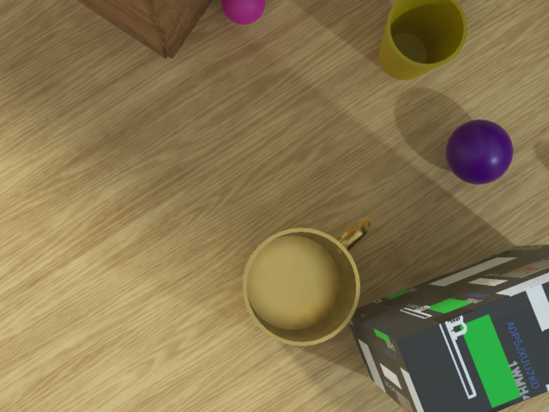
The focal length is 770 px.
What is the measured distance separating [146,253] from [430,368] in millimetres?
310

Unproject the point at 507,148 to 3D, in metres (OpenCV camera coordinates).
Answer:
(0.197, -0.048, 0.658)

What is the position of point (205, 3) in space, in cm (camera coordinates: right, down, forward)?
(-6.2, -18.2, 68.8)

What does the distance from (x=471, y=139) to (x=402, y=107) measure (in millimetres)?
79

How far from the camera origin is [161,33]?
0.62 metres

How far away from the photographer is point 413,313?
541 mm

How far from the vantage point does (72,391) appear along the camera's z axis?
678 millimetres

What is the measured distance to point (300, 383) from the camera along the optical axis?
2.256ft

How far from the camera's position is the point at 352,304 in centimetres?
59.7

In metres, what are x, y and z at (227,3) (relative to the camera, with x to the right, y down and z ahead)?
(-0.041, -0.178, 0.674)

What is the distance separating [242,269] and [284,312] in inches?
2.11

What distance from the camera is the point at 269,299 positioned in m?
0.69

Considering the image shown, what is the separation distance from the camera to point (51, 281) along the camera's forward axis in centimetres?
68.4

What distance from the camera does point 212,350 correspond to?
686 millimetres

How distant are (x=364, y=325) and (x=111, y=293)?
0.24 metres

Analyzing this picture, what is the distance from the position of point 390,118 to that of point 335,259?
0.14 metres

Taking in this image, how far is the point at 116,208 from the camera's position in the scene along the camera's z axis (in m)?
0.69

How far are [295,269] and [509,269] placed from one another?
0.19m
